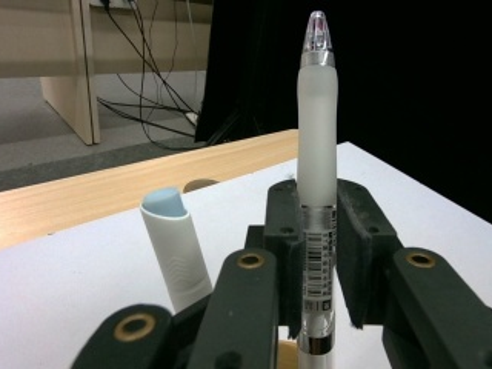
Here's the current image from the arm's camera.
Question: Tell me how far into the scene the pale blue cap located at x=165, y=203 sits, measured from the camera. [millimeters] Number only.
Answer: 93

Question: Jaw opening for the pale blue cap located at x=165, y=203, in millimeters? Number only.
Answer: 10

